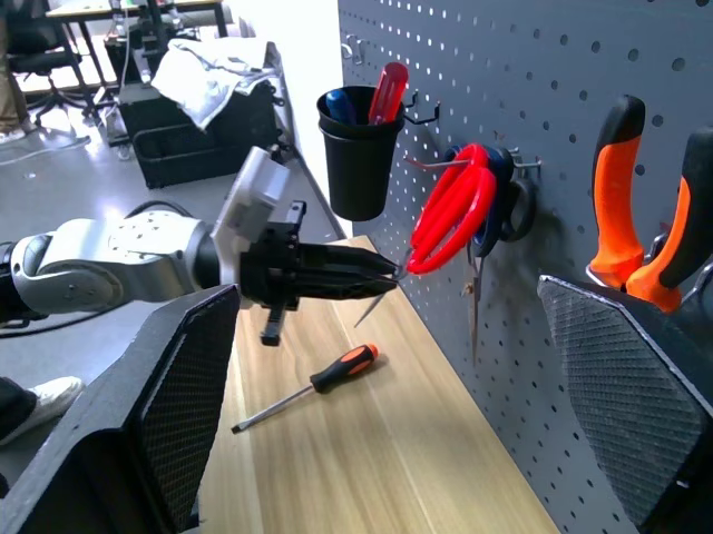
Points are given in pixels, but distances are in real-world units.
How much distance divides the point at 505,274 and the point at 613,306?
0.280 meters

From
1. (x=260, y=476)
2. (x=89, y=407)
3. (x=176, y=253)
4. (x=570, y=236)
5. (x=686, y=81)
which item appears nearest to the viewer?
(x=89, y=407)

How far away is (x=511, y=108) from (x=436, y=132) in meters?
0.114

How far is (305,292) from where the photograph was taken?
348 millimetres

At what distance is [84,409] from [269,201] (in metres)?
0.244

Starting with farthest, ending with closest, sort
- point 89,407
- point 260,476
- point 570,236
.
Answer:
point 260,476, point 570,236, point 89,407

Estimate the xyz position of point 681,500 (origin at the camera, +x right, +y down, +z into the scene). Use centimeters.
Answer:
(4.9, 3.5, 6.4)

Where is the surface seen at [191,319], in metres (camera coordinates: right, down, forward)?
(-0.027, 0.010, 0.077)

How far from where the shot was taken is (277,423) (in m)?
0.453

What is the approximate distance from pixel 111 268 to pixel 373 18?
0.367 m

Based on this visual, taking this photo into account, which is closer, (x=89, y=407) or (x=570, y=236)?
(x=89, y=407)

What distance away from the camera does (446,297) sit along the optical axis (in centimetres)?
48.6

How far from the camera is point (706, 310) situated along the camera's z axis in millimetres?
183

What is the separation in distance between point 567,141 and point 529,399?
221 millimetres

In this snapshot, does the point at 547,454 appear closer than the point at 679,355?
No

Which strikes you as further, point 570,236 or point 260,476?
point 260,476

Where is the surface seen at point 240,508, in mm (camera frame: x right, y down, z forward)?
(-94, 214, 385)

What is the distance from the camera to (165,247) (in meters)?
0.329

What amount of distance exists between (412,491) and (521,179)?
0.910 ft

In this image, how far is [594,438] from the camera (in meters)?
0.084

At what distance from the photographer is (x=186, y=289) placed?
344 millimetres

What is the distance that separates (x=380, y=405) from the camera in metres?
0.459

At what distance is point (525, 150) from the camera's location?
28.2 centimetres
